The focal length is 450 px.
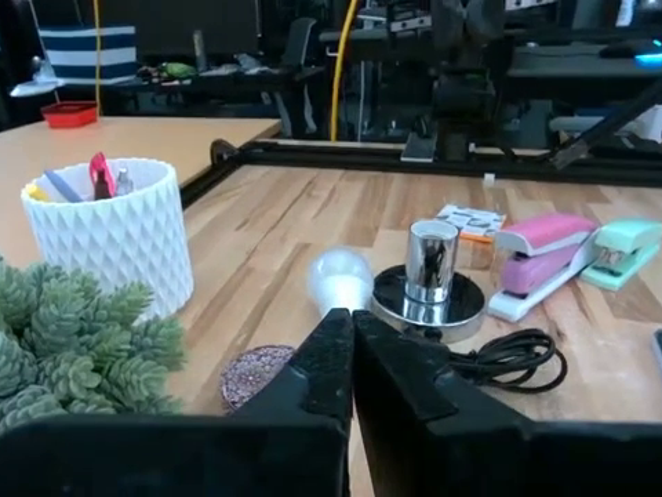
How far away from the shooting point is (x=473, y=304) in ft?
1.219

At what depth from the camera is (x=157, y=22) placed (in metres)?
2.386

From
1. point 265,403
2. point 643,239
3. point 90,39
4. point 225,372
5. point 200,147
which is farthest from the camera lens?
point 90,39

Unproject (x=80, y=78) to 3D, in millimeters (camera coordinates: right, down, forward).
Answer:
(-1306, -888, 2228)

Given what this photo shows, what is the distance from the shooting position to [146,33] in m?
2.378

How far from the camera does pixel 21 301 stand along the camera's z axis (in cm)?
17.4

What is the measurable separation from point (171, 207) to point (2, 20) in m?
4.305

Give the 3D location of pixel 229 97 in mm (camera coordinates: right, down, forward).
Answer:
(-566, -837, 2446)

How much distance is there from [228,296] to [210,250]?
10.1cm

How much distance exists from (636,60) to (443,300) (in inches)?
36.56

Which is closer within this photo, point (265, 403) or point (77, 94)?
point (265, 403)

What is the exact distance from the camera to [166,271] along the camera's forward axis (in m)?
0.383

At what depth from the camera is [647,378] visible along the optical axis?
328mm

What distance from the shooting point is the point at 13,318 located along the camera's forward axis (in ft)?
0.566

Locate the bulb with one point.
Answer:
[338,280]

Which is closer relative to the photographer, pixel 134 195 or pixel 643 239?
pixel 134 195

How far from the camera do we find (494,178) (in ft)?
2.330

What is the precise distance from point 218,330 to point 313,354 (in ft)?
1.041
